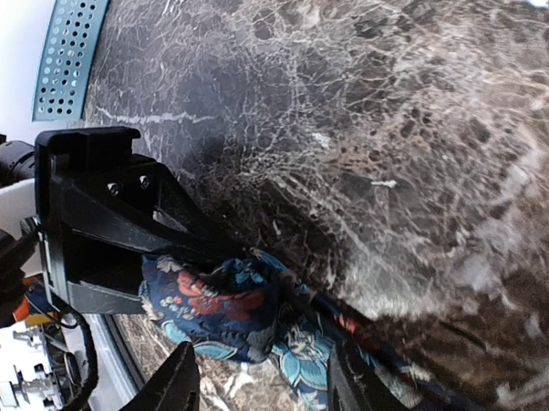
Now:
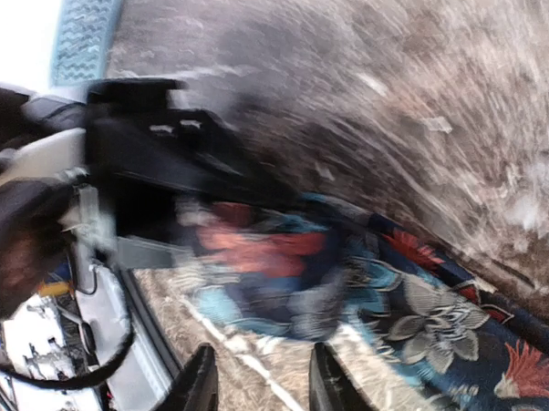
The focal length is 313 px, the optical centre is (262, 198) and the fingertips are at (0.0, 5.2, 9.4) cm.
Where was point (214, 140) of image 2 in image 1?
[167, 195]
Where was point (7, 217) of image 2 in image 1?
out of view
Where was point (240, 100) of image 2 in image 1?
[196, 148]
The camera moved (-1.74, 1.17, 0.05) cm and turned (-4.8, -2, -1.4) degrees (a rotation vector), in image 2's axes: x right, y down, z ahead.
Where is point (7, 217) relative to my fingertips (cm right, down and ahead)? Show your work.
Match in image 1: out of view, so can't triangulate
Depth by eye: about 7.6 cm
Right of the camera: about -8.1 cm
Down from the camera: about 0.6 cm
Offset = (right, down, depth) - fingertips = (-8.1, 0.6, 7.6) - (0.0, 5.2, 9.4) = (-8.1, -4.6, -1.8) cm
Between the fingers? no
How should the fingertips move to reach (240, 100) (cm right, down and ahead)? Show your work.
Match in image 1: (196, 148)
Lens distortion: small
Corrected for the turn = (196, 148) rotated by (4.8, 2, 1.4) degrees = (208, 120)
Shift in x = 208 - 240 = -32 px
Pixels from centre = 208 - 262 = -54 px
Depth = (focal length * move right - pixels from centre * move ahead) / shift = (313 * (-1.74) - (-54) * 0.05) / (-32) = (-544.62 - (-2.7)) / (-32) = -541.92 / (-32) = 16.9 cm
Right of the camera: about -1.2 cm
Down from the camera: about -5.5 cm
Offset = (right, down, depth) - fingertips = (-1.2, -5.5, 16.9) - (0.0, 5.2, 9.4) = (-1.2, -10.7, 7.5) cm
Between the fingers? no
